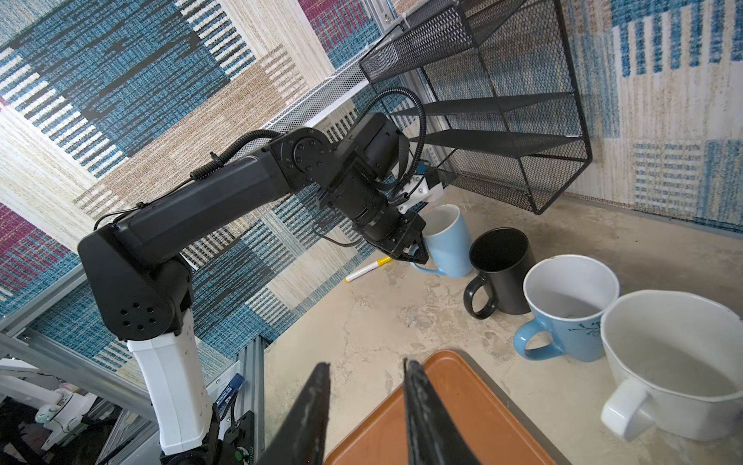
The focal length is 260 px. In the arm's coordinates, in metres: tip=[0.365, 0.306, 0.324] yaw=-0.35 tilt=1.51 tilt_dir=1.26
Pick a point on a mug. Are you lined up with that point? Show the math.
Mug: at (571, 286)
Where the gripper would land, going straight down: below the picture
Error right in the picture: about 0.152 m
Error up in the picture: about 0.180 m
Picture right, in the arm's axes = (cos(yaw), sin(yaw)) = (cos(-0.35), sin(-0.35)) = (0.939, -0.343)
Picture up, in the arm's axes = (-sin(yaw), cos(yaw)) = (0.343, 0.939)
Move = error right * picture right + error up * picture up = 0.152 * (0.939, -0.343) + 0.180 * (0.343, 0.939) = (0.204, 0.117) m
Target = tip + move = (0.365, 0.306) + (0.204, 0.117) = (0.569, 0.423) m
Distance to move = sqrt(0.204^2 + 0.117^2) = 0.235 m
Lined up (within 0.02 m)? 0.235 >= 0.02, so no
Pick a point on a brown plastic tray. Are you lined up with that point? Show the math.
Brown plastic tray: at (499, 440)
Where the gripper would land, going straight down: below the picture
Error right in the picture: about 0.003 m
Error up in the picture: about 0.086 m
Picture right, in the arm's axes = (cos(yaw), sin(yaw)) = (cos(-0.35), sin(-0.35)) = (0.939, -0.343)
Picture up, in the arm's axes = (-sin(yaw), cos(yaw)) = (0.343, 0.939)
Move = error right * picture right + error up * picture up = 0.003 * (0.939, -0.343) + 0.086 * (0.343, 0.939) = (0.032, 0.080) m
Target = tip + move = (0.365, 0.306) + (0.032, 0.080) = (0.397, 0.386) m
Distance to move = sqrt(0.032^2 + 0.080^2) = 0.086 m
Lined up (within 0.02 m)? 0.086 >= 0.02, so no
